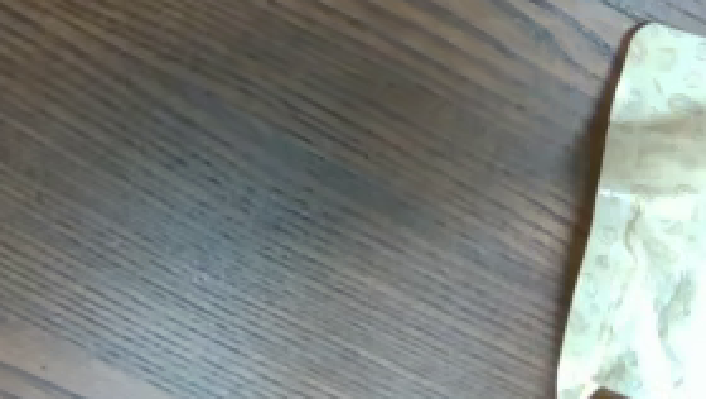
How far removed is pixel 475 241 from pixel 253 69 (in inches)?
3.10

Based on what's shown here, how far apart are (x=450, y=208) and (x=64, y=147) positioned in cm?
11.1

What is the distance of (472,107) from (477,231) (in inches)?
1.42

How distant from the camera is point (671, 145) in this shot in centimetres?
20.6

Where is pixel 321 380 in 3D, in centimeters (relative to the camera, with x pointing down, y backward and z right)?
(5.4, -25.5, -0.9)

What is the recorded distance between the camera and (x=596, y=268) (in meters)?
0.218

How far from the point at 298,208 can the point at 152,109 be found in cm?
4.9

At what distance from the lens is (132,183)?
237mm

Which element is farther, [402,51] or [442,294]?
[442,294]

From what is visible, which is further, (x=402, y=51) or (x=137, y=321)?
(x=137, y=321)

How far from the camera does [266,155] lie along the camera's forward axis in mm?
230

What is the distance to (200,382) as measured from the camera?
259 mm

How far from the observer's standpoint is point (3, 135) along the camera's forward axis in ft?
0.769

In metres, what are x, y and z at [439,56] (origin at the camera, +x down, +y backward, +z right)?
(-0.038, -0.216, 0.023)

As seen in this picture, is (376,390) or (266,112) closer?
(266,112)

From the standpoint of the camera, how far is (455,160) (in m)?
0.226

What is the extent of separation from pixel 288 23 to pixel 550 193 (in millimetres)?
86

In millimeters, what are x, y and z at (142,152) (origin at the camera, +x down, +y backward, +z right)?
(-14, -233, -59)

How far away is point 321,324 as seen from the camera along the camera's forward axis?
0.814 ft

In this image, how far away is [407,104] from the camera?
8.73 inches

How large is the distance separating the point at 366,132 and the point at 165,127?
56 mm
